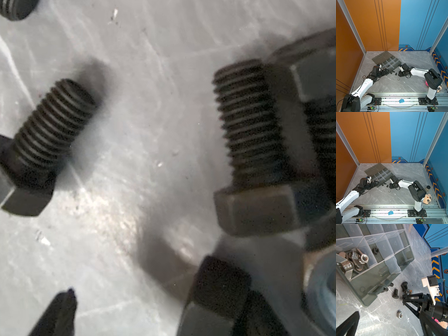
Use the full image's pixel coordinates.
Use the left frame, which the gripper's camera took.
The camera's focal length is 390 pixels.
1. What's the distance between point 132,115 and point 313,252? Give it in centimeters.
Close to 5.5 centimeters.
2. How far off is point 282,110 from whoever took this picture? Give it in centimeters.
Depth: 9.2 centimeters.
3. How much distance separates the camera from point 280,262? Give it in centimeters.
10.5 centimeters or so.
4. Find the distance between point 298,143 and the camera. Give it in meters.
Point 298,143 sits about 0.093 meters away.
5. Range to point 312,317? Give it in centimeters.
Point 312,317 sits about 9.3 centimeters away.
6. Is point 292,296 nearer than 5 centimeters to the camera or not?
No.
